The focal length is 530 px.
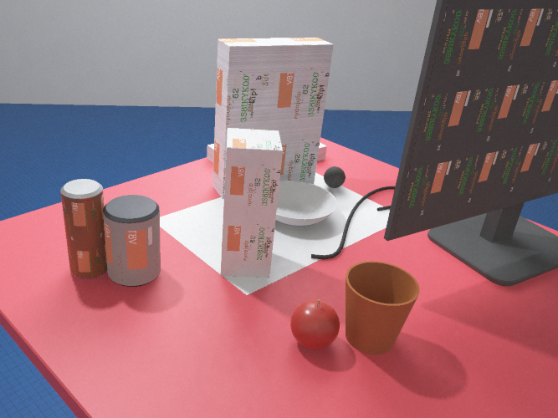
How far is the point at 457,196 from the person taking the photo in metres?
0.771

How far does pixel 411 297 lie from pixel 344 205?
1.204 feet

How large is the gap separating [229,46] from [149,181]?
0.317m

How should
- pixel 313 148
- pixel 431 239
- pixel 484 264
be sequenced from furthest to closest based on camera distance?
pixel 313 148, pixel 431 239, pixel 484 264

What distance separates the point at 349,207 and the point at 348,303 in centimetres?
36.9

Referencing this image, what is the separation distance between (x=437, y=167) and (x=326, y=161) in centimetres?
47.1

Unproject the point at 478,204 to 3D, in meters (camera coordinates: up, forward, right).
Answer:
(0.007, 0.812, 0.302)

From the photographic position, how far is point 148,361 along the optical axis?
61.1 centimetres

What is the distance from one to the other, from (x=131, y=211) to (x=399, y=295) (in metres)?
0.363

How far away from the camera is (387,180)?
1.112 metres

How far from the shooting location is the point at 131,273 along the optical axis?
71.1 cm

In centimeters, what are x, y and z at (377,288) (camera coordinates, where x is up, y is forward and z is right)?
(-10.4, 69.1, 12.8)

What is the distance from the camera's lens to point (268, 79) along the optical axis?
0.898 metres

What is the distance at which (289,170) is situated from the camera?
100.9 cm

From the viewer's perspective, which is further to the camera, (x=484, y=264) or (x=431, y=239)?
(x=431, y=239)

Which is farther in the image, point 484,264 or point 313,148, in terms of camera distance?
point 313,148

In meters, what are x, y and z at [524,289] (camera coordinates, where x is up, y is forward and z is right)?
(-0.122, 0.813, 0.370)

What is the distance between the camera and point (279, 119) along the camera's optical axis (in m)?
0.946

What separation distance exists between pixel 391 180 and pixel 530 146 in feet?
1.112

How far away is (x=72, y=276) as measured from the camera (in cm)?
73.4

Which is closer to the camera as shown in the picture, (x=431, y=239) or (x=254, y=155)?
(x=254, y=155)

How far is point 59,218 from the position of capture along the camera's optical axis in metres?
0.863

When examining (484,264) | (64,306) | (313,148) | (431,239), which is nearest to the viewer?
(64,306)
